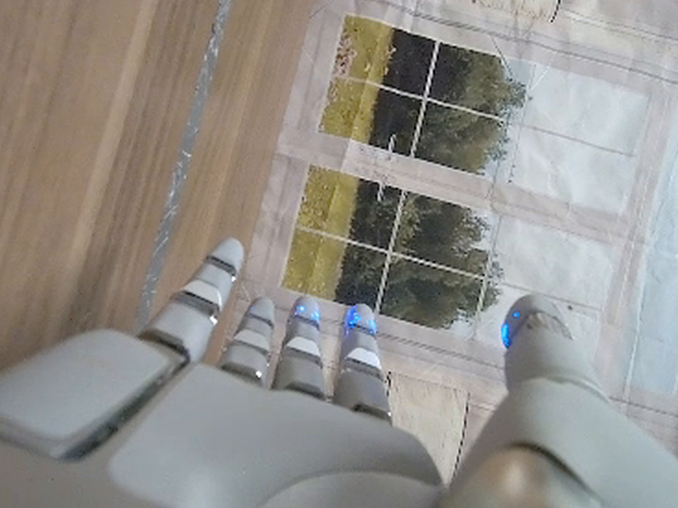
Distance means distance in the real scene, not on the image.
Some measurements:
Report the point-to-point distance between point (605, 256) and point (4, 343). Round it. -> distance from point (605, 256) to point (4, 343) is roughly 61 centimeters
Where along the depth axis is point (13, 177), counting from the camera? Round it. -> Along the camera's viewing axis, point (13, 177) is 14 centimeters out.
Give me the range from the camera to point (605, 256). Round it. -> Point (605, 256) is at a depth of 53 centimeters.
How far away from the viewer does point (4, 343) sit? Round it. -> The camera's distance to point (4, 343) comes out to 15 centimeters.
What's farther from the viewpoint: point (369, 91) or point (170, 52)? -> Comparing point (369, 91) with point (170, 52), the object at greater depth is point (369, 91).
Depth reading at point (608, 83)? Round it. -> Along the camera's viewing axis, point (608, 83) is 56 centimeters out.
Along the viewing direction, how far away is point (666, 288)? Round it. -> Point (666, 288) has a depth from the camera of 53 centimeters.
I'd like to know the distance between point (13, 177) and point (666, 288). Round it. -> The direct distance between point (13, 177) and point (666, 288) works out to 67 centimeters.
